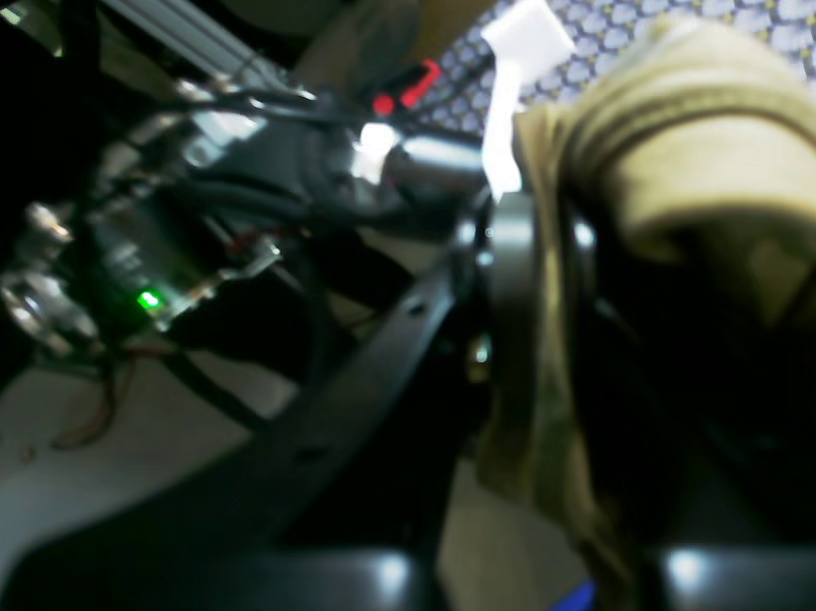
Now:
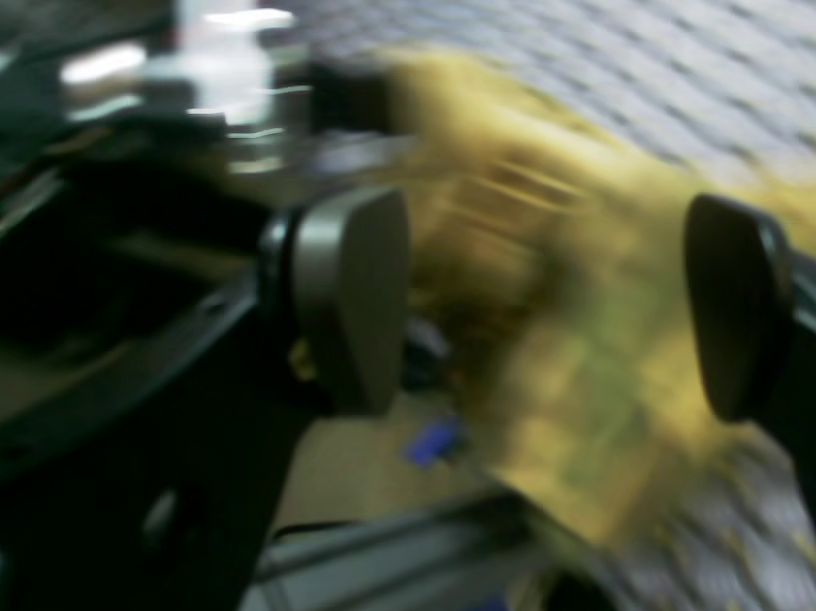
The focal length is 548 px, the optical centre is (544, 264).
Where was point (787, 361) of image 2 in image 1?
on the gripper
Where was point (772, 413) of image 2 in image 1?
on the gripper
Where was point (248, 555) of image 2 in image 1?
on the gripper
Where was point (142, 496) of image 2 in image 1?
on the gripper
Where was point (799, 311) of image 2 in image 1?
on the gripper
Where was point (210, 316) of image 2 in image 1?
on the gripper
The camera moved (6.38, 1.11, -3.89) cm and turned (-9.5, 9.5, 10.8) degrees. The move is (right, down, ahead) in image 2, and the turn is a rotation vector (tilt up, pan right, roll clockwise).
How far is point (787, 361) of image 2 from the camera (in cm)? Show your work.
Match in image 1: it moves with the camera, so can't triangulate
Estimated depth ≈ 8.0 cm
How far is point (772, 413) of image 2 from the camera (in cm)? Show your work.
Match in image 1: it moves with the camera, so can't triangulate
Estimated depth ≈ 8.4 cm
